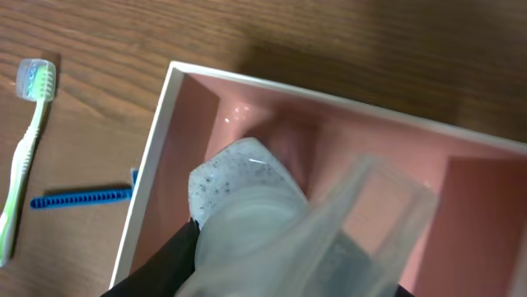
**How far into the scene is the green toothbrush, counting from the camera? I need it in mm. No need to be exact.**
about 245 mm

